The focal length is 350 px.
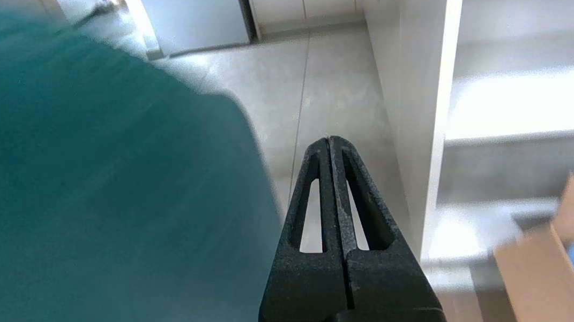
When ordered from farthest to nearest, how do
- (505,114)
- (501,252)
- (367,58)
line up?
(367,58) → (501,252) → (505,114)

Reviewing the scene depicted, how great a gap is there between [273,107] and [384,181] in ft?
2.271

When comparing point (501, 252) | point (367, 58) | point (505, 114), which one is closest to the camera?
point (505, 114)

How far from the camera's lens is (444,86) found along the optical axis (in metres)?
0.483

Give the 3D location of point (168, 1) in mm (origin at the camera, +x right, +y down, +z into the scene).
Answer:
(-709, -958, 2103)

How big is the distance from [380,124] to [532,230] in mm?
682

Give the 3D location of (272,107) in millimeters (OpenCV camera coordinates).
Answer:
(-66, -242, 1587)

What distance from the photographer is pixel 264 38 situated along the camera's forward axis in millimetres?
2253

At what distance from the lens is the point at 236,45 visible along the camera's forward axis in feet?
7.315

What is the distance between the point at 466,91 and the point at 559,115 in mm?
149

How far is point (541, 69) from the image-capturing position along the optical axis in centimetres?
63.6

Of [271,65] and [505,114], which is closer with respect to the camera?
[505,114]

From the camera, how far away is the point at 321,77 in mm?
1719

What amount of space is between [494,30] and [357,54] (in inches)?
44.33

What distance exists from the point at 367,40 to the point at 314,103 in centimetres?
67.1

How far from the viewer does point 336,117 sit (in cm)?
142.9

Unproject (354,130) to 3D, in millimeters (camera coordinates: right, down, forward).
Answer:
(260, -116, 1333)

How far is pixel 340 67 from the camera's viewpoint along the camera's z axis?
176.1cm

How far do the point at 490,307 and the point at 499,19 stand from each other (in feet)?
2.094

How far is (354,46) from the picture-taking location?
6.294 ft

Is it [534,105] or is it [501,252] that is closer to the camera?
[534,105]

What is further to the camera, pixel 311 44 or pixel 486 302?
pixel 311 44

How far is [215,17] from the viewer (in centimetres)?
213.7
